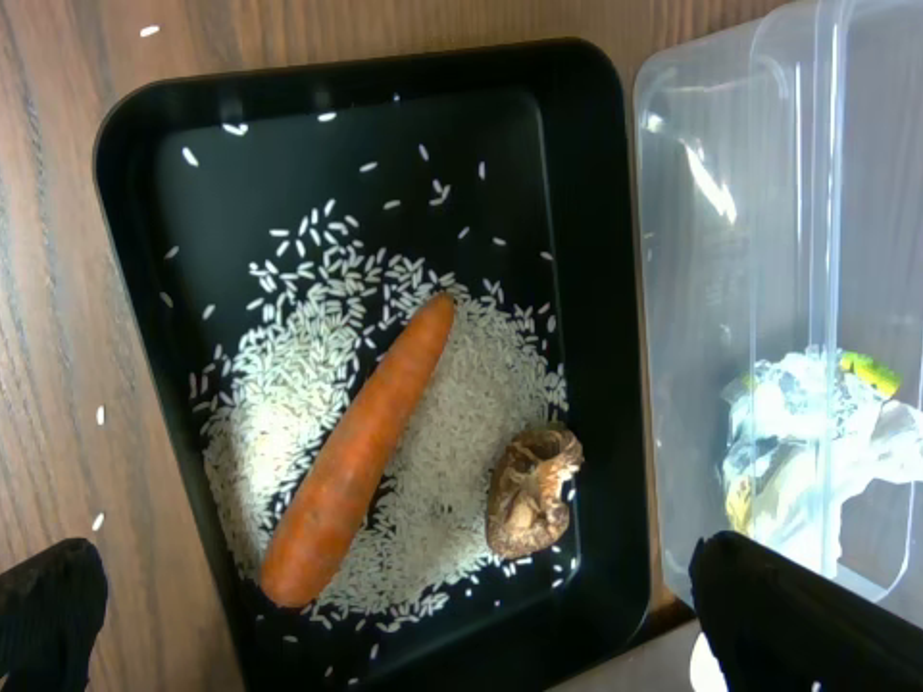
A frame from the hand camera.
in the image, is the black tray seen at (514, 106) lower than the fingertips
No.
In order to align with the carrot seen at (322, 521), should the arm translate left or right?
left
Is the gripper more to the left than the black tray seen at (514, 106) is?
Yes.
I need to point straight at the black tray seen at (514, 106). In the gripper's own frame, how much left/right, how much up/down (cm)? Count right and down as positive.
(4.7, -4.8)
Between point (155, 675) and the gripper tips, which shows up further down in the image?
Point (155, 675).
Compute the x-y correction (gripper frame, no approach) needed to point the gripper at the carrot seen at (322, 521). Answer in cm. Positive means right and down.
(-2.9, 9.0)
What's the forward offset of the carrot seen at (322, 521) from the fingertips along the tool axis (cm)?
11.1
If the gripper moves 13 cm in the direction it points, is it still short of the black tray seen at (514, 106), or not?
Yes.
